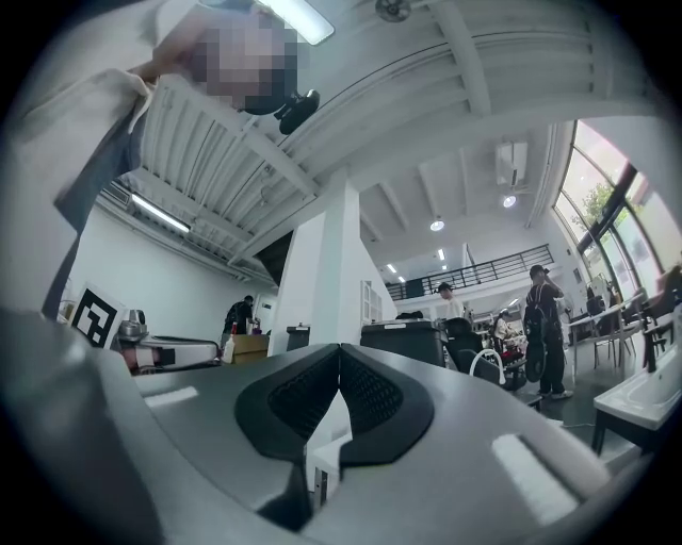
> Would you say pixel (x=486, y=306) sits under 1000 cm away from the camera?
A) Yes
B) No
A
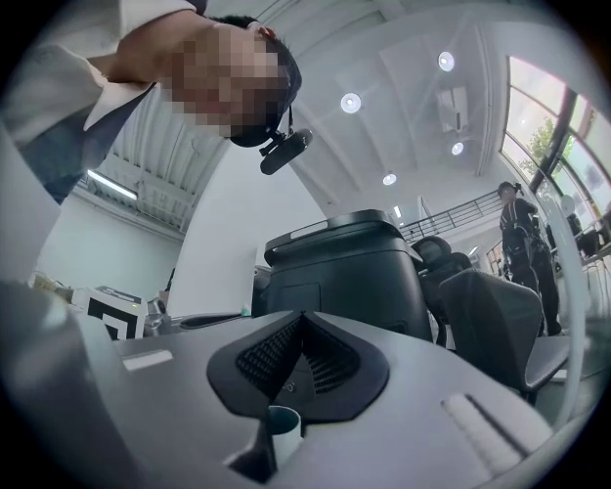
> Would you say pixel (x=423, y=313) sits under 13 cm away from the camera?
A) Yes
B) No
B
